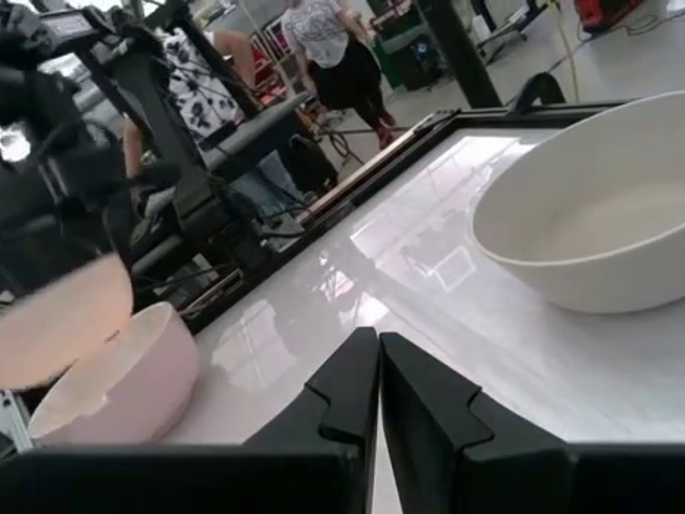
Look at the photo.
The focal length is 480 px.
The left-right offset of the bowl at x=617, y=215 with respect to the end effector is 20.8 centimetres to the right.
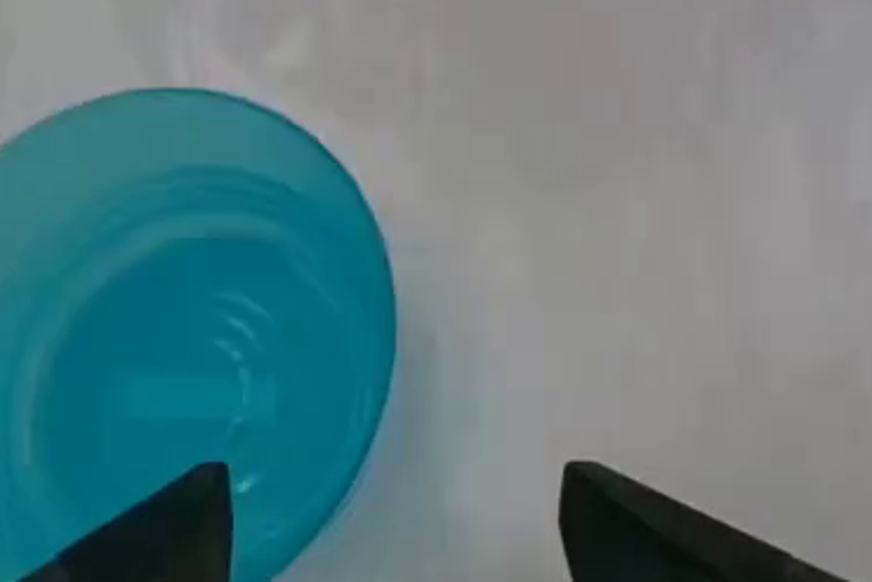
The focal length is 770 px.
The left-right offset of the light blue bowl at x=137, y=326 with respect to the end effector is 5.6 centimetres to the left.
